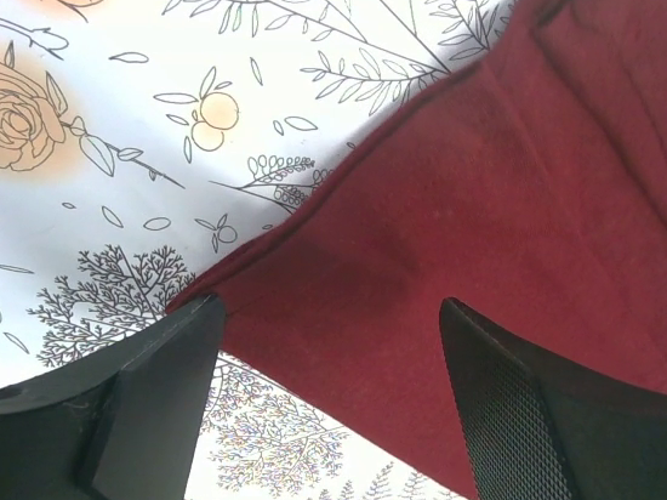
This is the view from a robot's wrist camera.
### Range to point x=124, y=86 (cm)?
The depth is 11.6 cm.

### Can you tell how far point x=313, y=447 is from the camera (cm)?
19.9 cm from the camera.

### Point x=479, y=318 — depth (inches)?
That's 4.8 in.

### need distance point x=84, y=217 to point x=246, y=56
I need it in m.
The distance is about 0.063 m.

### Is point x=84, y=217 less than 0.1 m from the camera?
No.

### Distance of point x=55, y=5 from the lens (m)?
I'd say 0.105 m.

